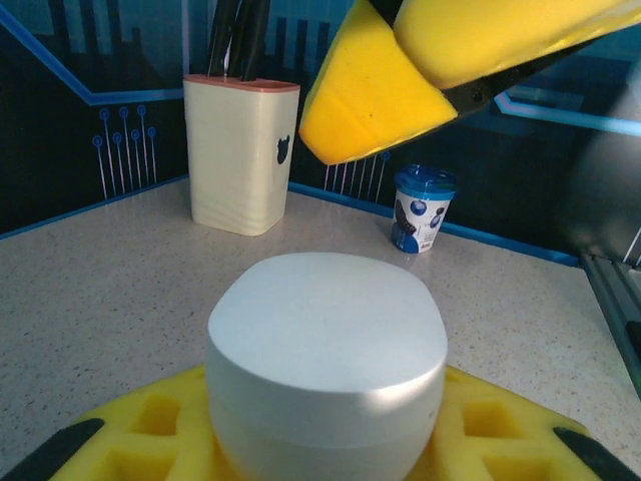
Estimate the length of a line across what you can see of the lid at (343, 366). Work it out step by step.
Actual size: about 3.4 cm
Edges: (205, 366), (445, 366)
Size in pixels = 445 - 205 = 240 px
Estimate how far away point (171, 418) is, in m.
0.07
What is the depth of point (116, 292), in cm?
40.8
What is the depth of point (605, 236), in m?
0.63
